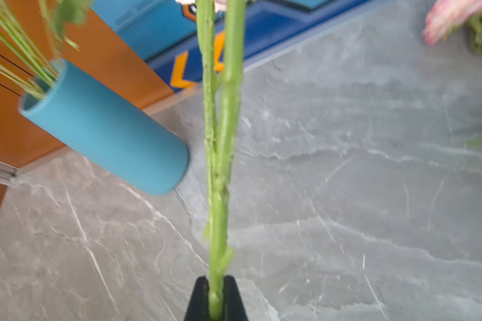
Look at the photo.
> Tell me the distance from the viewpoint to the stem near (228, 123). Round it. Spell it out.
three inches
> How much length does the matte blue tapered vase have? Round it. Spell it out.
eight inches
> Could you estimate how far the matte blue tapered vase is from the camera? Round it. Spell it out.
eleven inches
